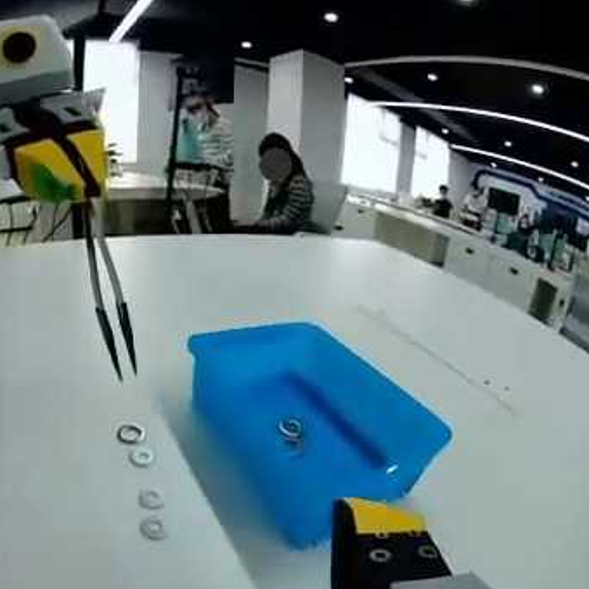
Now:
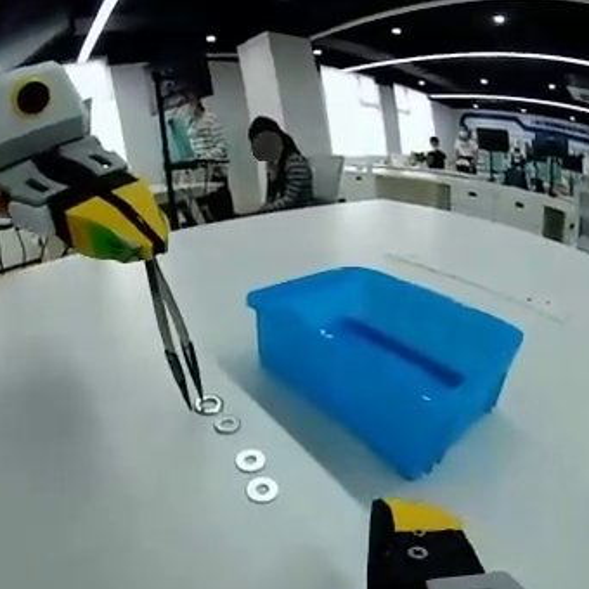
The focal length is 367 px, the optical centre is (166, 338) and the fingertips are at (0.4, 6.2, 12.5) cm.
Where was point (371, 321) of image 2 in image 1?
[313, 379]
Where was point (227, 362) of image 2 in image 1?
[162, 393]
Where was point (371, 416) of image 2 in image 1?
[273, 485]
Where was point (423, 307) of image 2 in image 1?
[361, 379]
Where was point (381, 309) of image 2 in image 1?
[323, 371]
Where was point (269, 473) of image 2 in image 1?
[166, 513]
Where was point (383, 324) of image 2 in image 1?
[323, 385]
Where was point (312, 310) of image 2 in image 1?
[251, 362]
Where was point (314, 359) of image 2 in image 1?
[239, 414]
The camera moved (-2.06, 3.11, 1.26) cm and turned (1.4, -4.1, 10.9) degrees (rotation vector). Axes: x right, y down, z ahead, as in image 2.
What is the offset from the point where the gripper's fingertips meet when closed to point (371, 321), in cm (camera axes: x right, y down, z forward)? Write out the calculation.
In image 1: (313, 379)
Lens distortion: too large to triangulate
Depth by eye ~ 27.7 cm
Right of the camera ~ 17.4 cm
Down from the camera ~ -1.5 cm
Offset = (right, down, depth) - fingertips = (17.4, -1.5, 27.7) - (0.4, 6.2, 12.5) = (17.0, -7.7, 15.2) cm
Is that point where the fingertips would close? no
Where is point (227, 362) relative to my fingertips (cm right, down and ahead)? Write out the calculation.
In image 1: (162, 393)
Lens distortion: small
With the camera's turn undone = (162, 393) rotated by (-1.4, 4.1, -10.9) degrees = (200, 400)
Parallax in y = 400 - 362 = 38 px
Pixels from centre = 400 - 338 = 62 px
Depth = (focal length * move down - pixels from centre * move ahead) / parallax = (367 * 3.11 - 62 * 1.26) / 38 = (1141.37 - 78.12) / 38 = 1063.25 / 38 = 28.0 cm
Right of the camera = (x - centre x) * depth / focal length = (227 - 166) * 28.0 / 367 = 4.7 cm
Down from the camera = (y - centre y) * depth / focal length = (362 - 338) * 28.0 / 367 = 1.8 cm
Offset = (right, down, depth) - fingertips = (4.7, 1.8, 28.0) - (0.4, 6.2, 12.5) = (4.3, -4.4, 15.5) cm
Is that point where the fingertips would close? no
